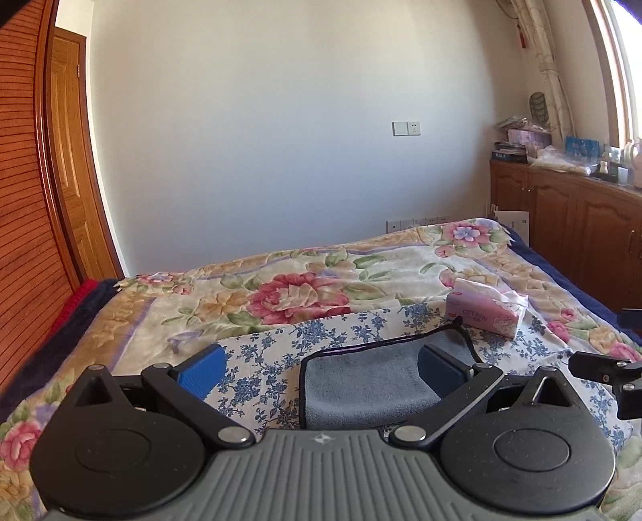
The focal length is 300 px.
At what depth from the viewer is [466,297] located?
0.523 metres

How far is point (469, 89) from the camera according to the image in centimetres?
144.1

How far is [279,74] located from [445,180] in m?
1.177

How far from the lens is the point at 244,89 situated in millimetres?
1380

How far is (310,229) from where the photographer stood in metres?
1.752

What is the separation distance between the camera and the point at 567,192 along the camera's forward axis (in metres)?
1.026

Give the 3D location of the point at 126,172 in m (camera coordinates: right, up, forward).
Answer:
(-1.220, 0.648, 1.473)

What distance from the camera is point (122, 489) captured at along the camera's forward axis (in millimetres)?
35

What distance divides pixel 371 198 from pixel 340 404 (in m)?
1.487

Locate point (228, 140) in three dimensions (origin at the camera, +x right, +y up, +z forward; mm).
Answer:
(-536, 772, 1491)

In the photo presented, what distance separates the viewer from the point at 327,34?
1.277m

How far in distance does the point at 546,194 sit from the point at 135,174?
233.9cm

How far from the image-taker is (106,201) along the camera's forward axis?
151.8cm

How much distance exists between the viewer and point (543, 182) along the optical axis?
3.892 feet

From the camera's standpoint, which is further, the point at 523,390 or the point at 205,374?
the point at 205,374

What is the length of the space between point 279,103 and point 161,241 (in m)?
1.098

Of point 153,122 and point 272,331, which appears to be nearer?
point 272,331

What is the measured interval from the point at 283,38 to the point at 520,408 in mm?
1854

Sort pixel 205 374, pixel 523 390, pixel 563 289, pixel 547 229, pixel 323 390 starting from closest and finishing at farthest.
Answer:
pixel 523 390 → pixel 205 374 → pixel 323 390 → pixel 563 289 → pixel 547 229

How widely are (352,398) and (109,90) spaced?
6.883 feet

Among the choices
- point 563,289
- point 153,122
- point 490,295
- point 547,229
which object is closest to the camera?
point 490,295

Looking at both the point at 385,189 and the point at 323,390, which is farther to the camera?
the point at 385,189

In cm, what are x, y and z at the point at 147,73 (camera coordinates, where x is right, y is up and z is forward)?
(-105.0, 121.7, 123.2)
